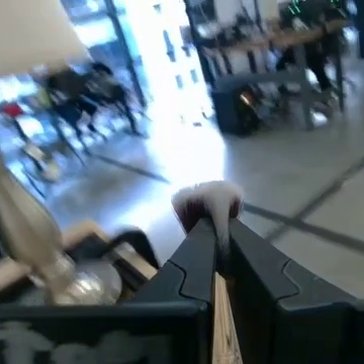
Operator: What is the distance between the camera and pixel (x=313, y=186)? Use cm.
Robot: ~209.8cm.
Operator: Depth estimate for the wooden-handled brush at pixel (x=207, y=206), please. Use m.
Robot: ~0.109m.
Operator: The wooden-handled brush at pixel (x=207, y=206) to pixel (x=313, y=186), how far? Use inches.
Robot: ~85.0in.
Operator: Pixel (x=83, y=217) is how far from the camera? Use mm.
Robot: ~2692mm.
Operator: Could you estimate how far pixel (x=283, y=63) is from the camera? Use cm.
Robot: ~308.7cm.
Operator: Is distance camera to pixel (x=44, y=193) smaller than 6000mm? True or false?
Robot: True.
